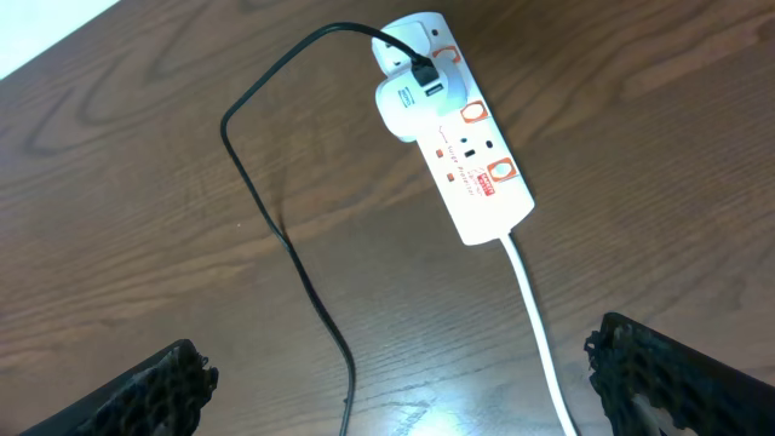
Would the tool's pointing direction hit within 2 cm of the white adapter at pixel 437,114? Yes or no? No.
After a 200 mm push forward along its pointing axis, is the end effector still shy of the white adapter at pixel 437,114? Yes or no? Yes.
